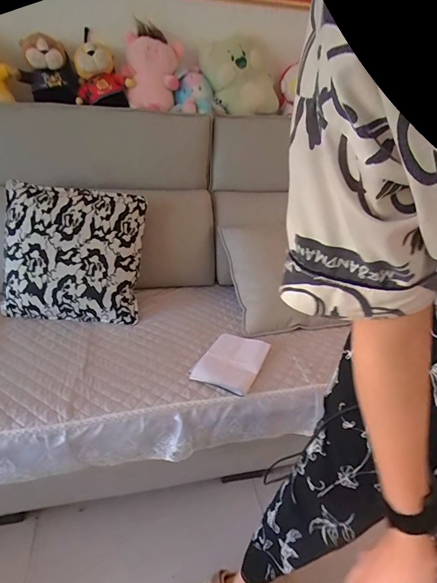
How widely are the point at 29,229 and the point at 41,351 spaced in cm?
35.0

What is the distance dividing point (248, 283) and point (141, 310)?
355mm

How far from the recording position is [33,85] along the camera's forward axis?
1107 millimetres

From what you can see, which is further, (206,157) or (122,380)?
(206,157)

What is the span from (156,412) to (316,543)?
390 mm

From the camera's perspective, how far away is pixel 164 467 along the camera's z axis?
0.93 metres

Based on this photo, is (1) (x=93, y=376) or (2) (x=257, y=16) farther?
(2) (x=257, y=16)

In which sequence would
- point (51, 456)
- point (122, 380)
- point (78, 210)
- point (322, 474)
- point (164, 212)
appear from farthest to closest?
point (164, 212) > point (78, 210) > point (122, 380) > point (51, 456) > point (322, 474)

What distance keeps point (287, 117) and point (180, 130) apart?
18.11 inches

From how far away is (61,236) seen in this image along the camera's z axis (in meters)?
1.01

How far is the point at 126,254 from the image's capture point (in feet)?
3.47

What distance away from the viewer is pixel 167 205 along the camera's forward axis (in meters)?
1.17

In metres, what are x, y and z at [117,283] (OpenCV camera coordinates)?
(-0.298, -0.025, 1.046)

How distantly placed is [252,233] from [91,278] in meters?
0.51

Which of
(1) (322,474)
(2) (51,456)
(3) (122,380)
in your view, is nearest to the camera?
(1) (322,474)

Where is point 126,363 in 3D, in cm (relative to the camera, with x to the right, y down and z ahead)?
(-23.7, 18.6, 91.2)

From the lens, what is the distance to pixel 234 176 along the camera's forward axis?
126.9 cm

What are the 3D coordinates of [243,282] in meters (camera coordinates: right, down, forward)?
(0.076, -0.028, 1.076)

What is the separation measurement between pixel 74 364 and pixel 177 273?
44.9 cm

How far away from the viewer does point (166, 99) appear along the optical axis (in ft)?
4.00

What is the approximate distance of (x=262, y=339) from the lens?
1.03 meters

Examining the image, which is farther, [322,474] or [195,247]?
[195,247]

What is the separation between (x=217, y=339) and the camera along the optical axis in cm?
100.9
